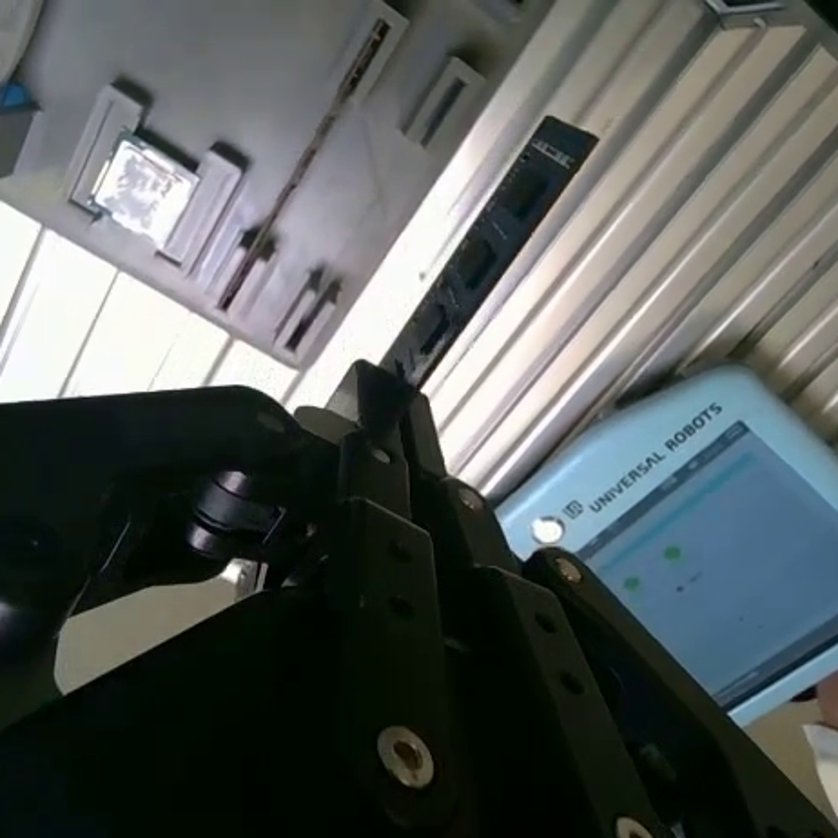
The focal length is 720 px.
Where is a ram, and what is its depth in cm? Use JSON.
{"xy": [494, 234], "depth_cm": 14.6}
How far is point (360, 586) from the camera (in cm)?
8.1
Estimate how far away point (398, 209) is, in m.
0.322
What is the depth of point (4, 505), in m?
0.074
